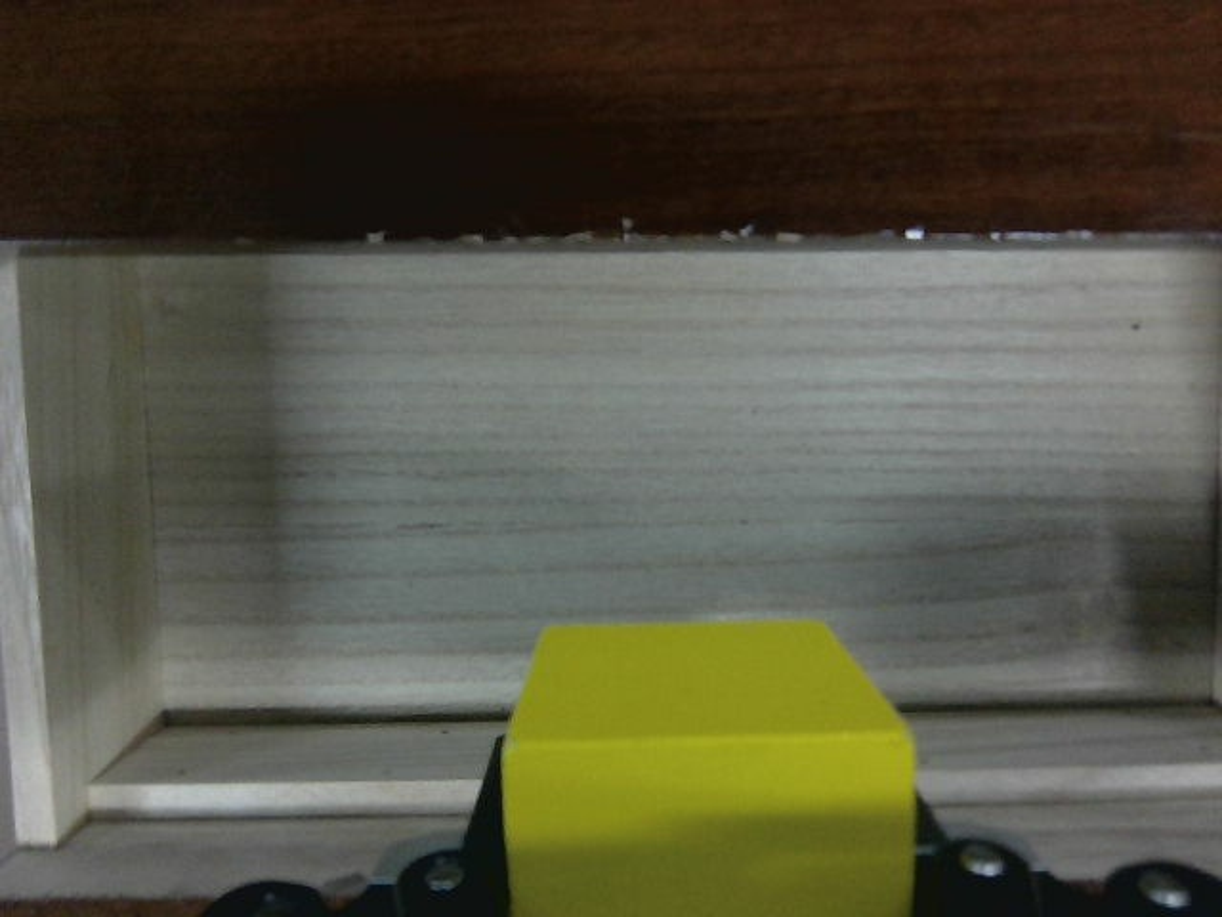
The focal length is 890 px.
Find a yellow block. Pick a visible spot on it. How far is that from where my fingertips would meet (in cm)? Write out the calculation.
Where the fingertips would meet: pixel (684, 779), depth: about 16.0 cm
Yellow block: pixel (697, 768), depth: about 10.3 cm
Ahead = object depth - fingertip depth = 10.3 - 16.0 = -5.7 cm
Right of the fingertips: about -0.3 cm
Down from the fingertips: about -2.2 cm
Distance = sqrt(ahead^2 + right^2 + down^2) = sqrt((-5.7)^2 + (-0.3)^2 + (-2.2)^2) = 6.1 cm
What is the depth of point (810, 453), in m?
0.25
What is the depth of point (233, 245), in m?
0.16
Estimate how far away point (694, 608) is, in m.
0.26
